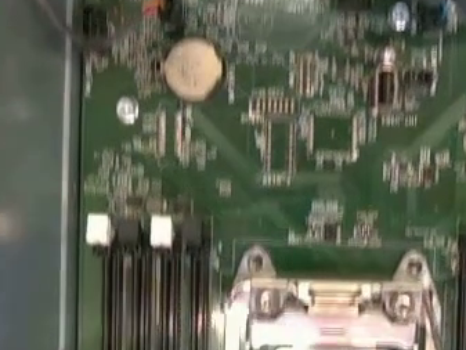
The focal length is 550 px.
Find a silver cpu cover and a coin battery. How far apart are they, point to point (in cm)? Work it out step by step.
Silver cpu cover: at (329, 298), depth ≈ 18.8 cm
Coin battery: at (192, 68), depth ≈ 18.7 cm
Offset in the image plane ≈ 9.1 cm
Depth offset = 18.8 − 18.7 = 0.1 cm
Total distance = √(offset in the image plane² + depth offset²) = √(9.1² + 0.1²) = 9.1 cm
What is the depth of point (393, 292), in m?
0.189
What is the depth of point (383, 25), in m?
0.193
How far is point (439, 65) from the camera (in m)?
0.194
